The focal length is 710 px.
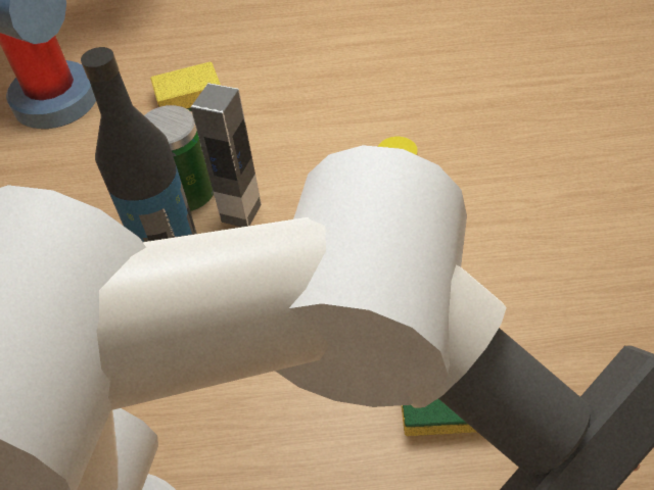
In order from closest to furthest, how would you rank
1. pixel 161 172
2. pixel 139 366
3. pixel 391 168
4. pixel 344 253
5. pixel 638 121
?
pixel 139 366 → pixel 344 253 → pixel 391 168 → pixel 161 172 → pixel 638 121

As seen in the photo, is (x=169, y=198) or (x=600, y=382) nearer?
(x=600, y=382)

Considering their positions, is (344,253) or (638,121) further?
(638,121)

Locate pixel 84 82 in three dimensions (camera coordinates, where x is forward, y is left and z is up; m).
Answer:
(1.059, 0.362, 0.243)

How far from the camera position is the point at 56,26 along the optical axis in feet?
3.182

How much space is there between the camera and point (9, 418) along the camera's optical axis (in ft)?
0.914

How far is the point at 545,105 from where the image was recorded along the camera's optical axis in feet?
3.333

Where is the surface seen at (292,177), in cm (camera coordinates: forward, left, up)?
(95.6, 4.6, 9.1)

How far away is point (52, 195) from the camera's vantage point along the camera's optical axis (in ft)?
1.094

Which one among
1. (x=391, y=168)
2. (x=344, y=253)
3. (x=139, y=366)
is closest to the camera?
(x=139, y=366)

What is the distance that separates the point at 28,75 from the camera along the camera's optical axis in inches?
39.46

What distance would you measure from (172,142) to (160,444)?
13.45 inches

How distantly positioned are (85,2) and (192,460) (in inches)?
35.51

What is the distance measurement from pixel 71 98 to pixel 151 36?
21.7 centimetres

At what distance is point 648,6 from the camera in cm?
115.3

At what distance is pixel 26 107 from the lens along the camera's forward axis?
102.9 cm

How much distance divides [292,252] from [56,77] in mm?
793

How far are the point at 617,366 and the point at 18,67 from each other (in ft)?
2.931

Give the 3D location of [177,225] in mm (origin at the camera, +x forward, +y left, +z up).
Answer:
(788, 166, 22)

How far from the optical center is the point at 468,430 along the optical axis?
27.78 inches

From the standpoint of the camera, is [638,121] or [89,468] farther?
[638,121]

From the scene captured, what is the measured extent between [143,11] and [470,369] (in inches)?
41.18

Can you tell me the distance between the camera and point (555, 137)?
0.974 metres
